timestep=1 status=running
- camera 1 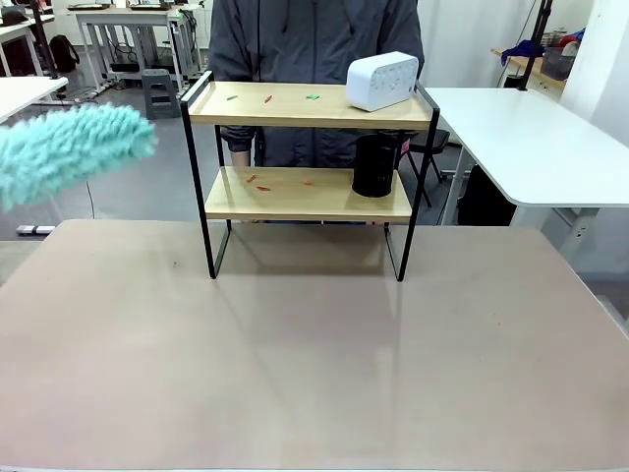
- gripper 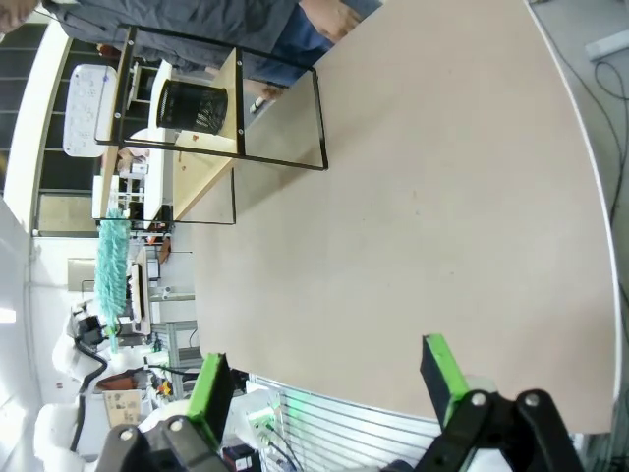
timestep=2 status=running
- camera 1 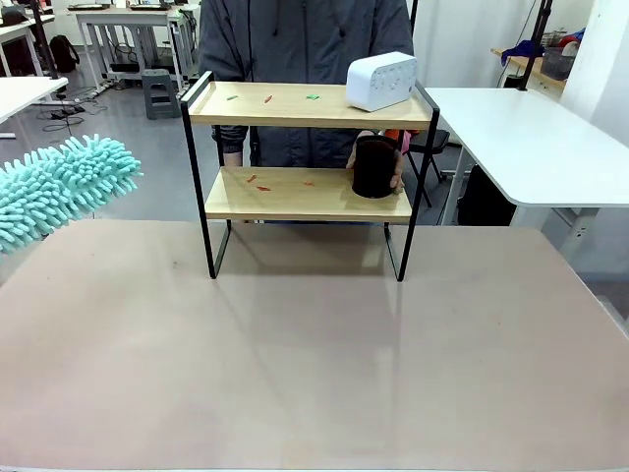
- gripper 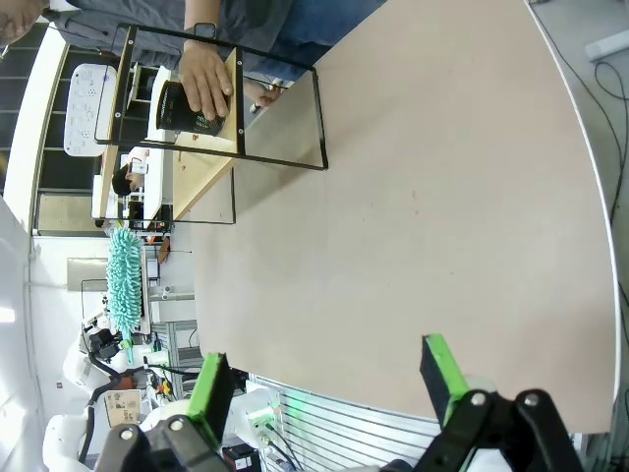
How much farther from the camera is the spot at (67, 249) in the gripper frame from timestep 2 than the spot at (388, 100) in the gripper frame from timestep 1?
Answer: 439.1 centimeters.
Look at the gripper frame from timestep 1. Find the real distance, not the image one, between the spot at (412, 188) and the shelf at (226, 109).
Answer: 31.6 centimeters.
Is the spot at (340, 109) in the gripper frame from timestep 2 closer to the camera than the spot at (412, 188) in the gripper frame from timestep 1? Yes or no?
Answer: No.
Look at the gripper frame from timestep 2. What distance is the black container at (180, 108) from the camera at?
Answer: 50.4 centimeters.
